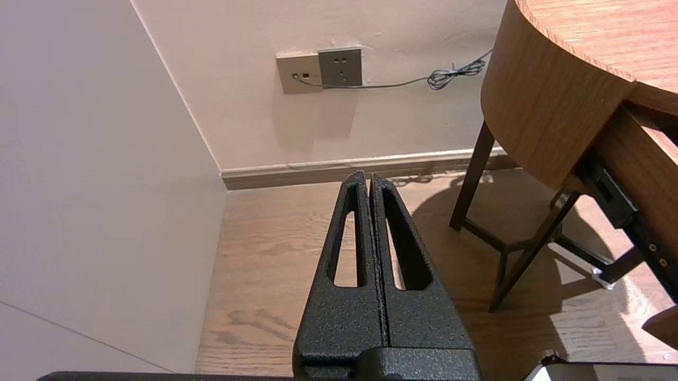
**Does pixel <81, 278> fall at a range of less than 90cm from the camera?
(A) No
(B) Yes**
(B)

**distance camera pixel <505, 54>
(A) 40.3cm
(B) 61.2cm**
(A)

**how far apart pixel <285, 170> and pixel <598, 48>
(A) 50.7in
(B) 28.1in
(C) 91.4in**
(B)

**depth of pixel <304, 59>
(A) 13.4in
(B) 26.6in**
(B)

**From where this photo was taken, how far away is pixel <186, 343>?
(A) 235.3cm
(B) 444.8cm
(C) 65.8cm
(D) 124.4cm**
(C)

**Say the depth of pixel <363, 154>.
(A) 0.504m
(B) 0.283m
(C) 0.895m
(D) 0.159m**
(C)

